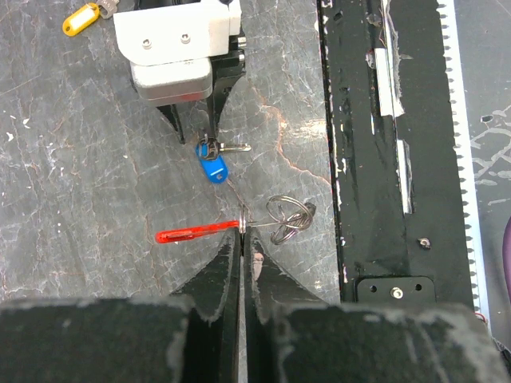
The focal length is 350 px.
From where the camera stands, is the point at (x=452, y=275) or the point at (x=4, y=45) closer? The point at (x=452, y=275)
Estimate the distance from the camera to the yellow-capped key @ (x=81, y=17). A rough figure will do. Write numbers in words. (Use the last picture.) Thirty-seven centimetres
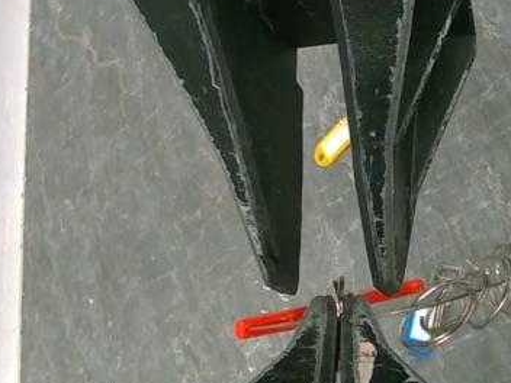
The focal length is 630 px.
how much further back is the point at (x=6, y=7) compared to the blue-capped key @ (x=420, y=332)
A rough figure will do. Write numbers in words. Forty-nine centimetres
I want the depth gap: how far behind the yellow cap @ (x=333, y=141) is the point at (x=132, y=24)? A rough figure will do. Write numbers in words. Twenty-three centimetres
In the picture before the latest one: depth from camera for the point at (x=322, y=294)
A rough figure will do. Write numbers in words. Thirty-three centimetres
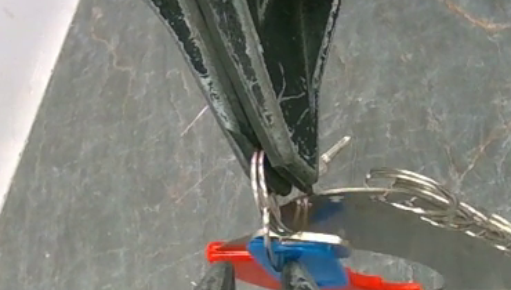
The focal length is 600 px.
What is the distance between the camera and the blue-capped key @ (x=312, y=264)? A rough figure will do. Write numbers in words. Fifteen centimetres
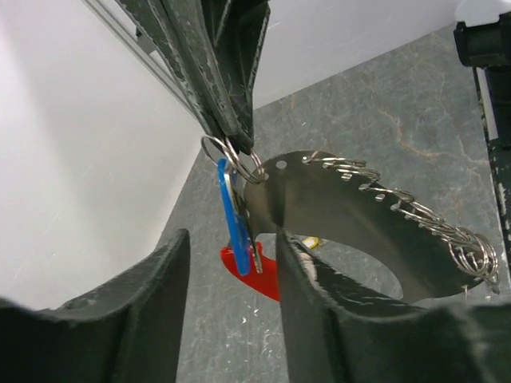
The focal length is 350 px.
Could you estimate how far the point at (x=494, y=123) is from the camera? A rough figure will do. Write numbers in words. Fifty centimetres
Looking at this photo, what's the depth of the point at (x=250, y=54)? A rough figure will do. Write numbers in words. Fifteen centimetres
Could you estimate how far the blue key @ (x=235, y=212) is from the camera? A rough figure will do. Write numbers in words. Fourteen centimetres
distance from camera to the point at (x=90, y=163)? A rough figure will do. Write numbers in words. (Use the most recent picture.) Eighty centimetres
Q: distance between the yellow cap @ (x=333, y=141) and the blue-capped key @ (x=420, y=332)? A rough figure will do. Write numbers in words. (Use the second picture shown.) Seventeen centimetres
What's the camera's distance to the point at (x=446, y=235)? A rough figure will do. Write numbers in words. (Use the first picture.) Thirty-two centimetres
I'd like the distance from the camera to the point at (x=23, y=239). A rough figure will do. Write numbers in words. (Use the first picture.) Thirty-seven centimetres
